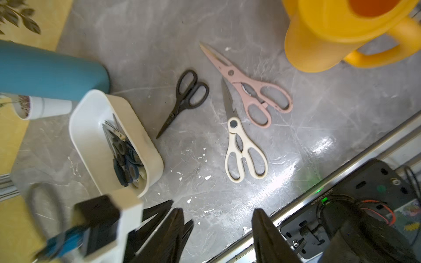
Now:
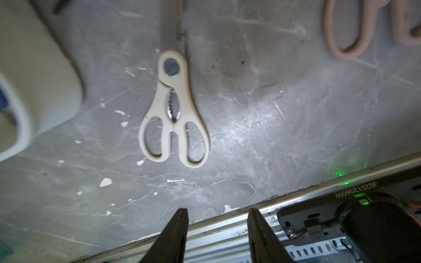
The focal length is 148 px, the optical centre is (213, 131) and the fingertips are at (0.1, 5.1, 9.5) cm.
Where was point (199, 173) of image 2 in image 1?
[221, 202]
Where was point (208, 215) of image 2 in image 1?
[234, 238]
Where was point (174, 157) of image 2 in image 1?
[206, 194]
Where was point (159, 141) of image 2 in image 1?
[197, 185]
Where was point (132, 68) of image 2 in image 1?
[183, 151]
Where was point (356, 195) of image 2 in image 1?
[322, 199]
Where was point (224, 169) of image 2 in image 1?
[235, 197]
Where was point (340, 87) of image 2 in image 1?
[276, 138]
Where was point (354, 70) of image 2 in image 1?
[279, 129]
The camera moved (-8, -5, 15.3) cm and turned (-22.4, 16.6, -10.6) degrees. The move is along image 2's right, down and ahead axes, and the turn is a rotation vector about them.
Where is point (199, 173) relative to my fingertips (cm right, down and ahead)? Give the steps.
Match in image 1: (221, 202)
Lens distortion: small, but non-square pixels can throw off triangulation
Depth by eye ≈ 20.8 cm
Right of the camera ≈ -1.9 cm
Down from the camera ≈ 5.4 cm
Offset = (right, down, depth) - fingertips = (-1.9, 5.4, 20.8) - (0.1, 5.1, 9.5) = (-2.0, 0.3, 11.3) cm
Between the fingers? no
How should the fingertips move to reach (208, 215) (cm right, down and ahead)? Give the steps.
Match in image 1: (234, 238)
Lens distortion: small
Without the rotation = (234, 238) rotated by (22.4, -16.6, 10.6) degrees = (178, 165)
Parallax in y = 165 - 215 = -50 px
Pixels from centre = 165 - 131 = 34 px
Depth = (focal length · move down - pixels from centre · move ahead) / parallax = (148 · (-5) - 34 · 15.3) / (-50) = (-740 - 520.2) / (-50) = -1260.2 / (-50) = 25.2 cm
Right of the camera ≈ -0.9 cm
Down from the camera ≈ 13.3 cm
Offset = (right, down, depth) - fingertips = (-0.9, 13.3, 25.2) - (0.1, 5.1, 9.5) = (-1.0, 8.2, 15.7) cm
Between the fingers? no
